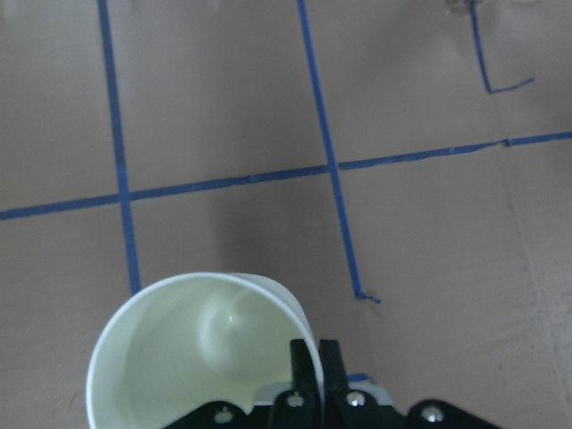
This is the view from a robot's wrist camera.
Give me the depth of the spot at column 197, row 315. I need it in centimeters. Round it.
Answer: 20
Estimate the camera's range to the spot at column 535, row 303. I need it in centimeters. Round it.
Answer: 53
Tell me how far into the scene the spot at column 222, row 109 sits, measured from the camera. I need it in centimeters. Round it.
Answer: 49
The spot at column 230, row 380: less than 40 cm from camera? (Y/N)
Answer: Y.
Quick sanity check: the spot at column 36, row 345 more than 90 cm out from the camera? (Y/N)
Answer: N.
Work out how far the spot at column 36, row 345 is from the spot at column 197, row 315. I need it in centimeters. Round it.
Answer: 30
